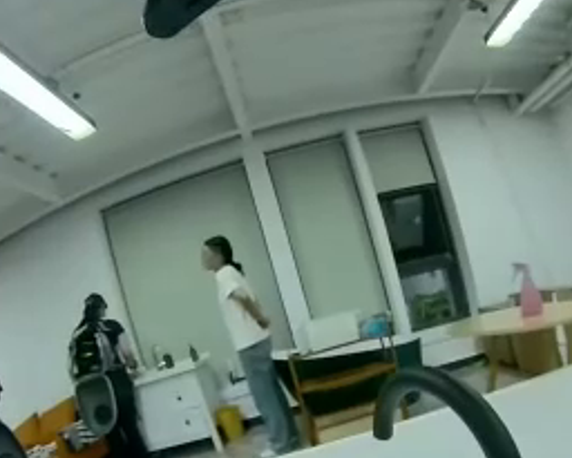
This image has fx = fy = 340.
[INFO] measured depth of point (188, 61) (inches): 96.1
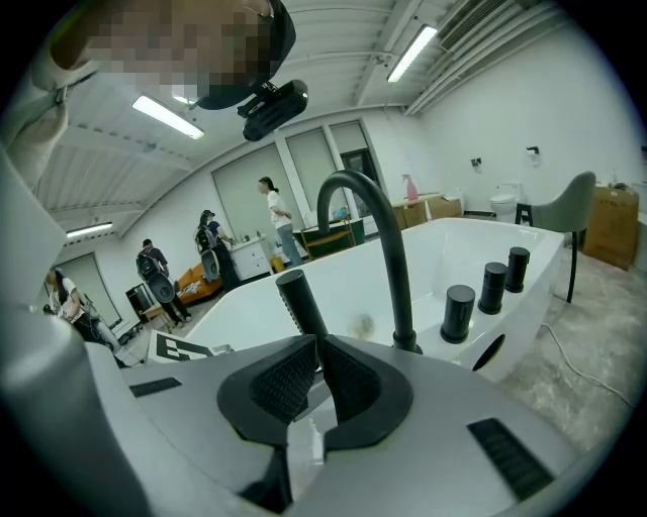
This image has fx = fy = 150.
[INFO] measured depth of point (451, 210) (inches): 73.0
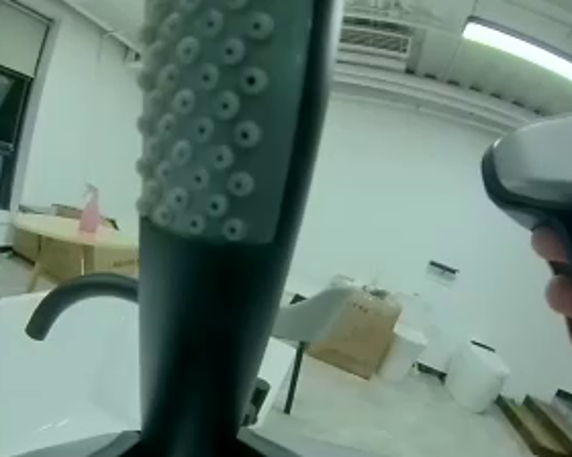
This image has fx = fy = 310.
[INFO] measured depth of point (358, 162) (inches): 126.2
